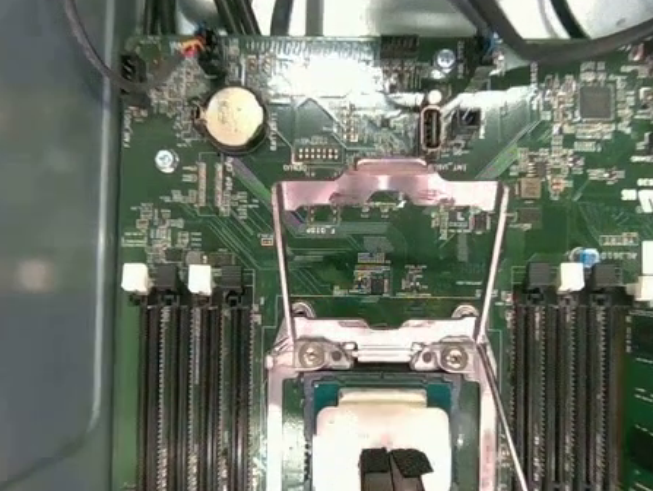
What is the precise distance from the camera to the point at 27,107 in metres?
0.15

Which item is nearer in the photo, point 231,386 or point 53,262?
point 53,262

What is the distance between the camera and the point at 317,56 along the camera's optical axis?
0.20m

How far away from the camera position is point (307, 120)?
0.20 metres

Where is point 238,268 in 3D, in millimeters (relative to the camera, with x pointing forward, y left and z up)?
(182, 27, -7)

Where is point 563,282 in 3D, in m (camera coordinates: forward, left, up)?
(0.173, -0.072, -0.011)

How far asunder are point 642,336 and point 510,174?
6.6 cm

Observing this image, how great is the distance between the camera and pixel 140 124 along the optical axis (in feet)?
0.66

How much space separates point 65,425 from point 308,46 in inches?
5.65

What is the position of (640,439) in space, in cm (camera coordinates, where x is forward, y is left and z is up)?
(17.1, -9.6, -5.9)

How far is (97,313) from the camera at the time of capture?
19.2 cm

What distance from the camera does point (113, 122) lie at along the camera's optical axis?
0.20 metres

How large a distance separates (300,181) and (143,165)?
2.18 inches

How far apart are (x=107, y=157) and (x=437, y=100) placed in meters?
0.11

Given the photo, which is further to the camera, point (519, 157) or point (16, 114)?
point (519, 157)

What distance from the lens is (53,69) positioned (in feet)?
0.54

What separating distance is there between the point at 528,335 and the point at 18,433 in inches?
5.96

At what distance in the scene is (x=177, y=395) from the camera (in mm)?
195

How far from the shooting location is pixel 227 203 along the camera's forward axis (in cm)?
19.9

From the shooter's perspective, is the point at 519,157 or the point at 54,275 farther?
the point at 519,157

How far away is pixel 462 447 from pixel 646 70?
14.2 cm
